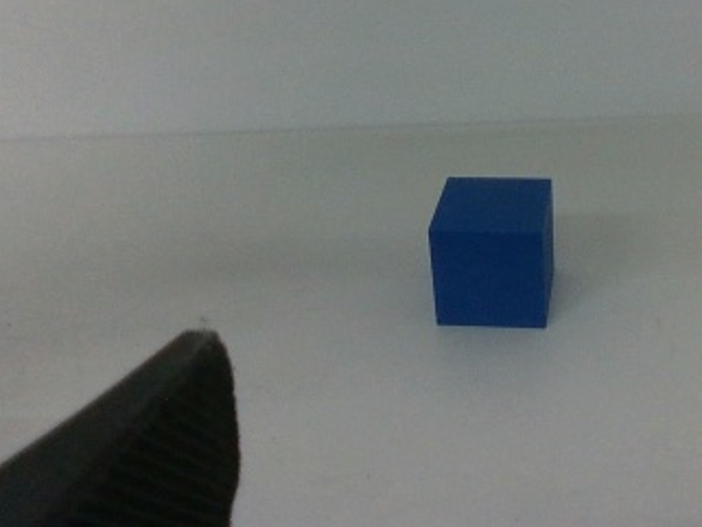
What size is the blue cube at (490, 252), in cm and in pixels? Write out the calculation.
True span ≈ 6.7 cm
Edges: (490, 178), (490, 324)
Apparent span = 324 - 178 = 146 px
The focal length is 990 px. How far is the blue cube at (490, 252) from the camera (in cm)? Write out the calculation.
Distance = focal length · true span / apparent span = 990 · 6.7 / 146 = 45.4 cm
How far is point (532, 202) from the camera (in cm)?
44.3
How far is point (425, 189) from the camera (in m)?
0.575
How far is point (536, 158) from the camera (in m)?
0.603
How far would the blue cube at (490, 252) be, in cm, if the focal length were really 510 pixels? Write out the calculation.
Distance = focal length · true span / apparent span = 510 · 6.7 / 146 = 23.4 cm
